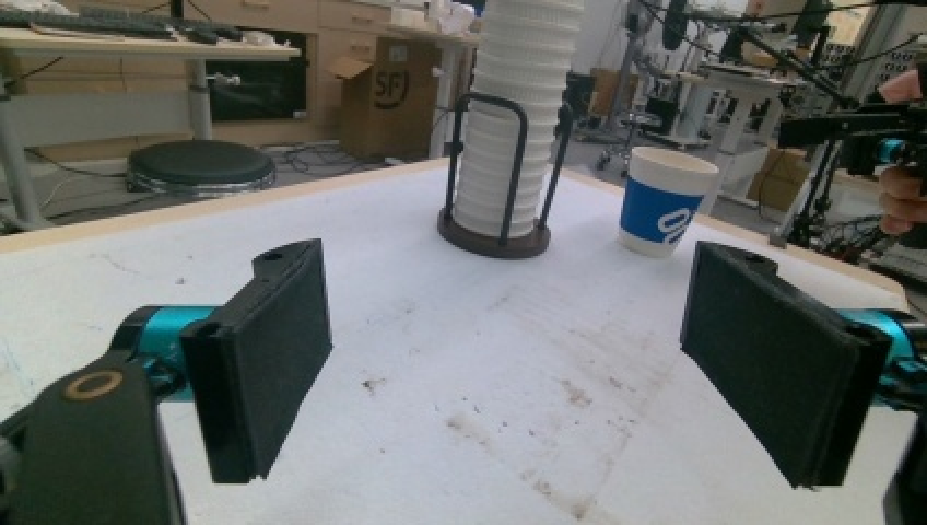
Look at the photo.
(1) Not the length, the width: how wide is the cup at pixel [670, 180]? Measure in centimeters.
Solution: 6.5 centimeters
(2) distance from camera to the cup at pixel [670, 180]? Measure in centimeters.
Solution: 42.4 centimeters
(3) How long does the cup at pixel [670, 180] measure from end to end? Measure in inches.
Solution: 4.1 inches
